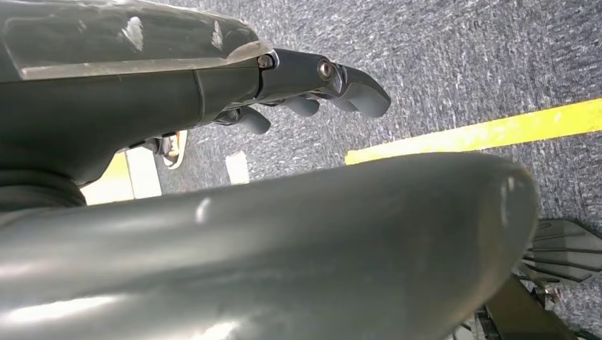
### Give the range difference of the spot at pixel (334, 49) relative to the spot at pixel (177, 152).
Approx. -53.5 cm.

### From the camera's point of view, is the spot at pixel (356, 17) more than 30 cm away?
Yes.

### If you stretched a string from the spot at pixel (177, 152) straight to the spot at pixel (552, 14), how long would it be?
Approx. 112.9 cm.

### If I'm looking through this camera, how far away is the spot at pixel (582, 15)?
Approx. 39.2 cm.

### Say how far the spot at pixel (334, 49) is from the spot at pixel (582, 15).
Approx. 39.4 cm.

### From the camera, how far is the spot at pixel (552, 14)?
Approx. 41.1 cm.

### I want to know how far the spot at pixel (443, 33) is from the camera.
Approx. 50.5 cm.

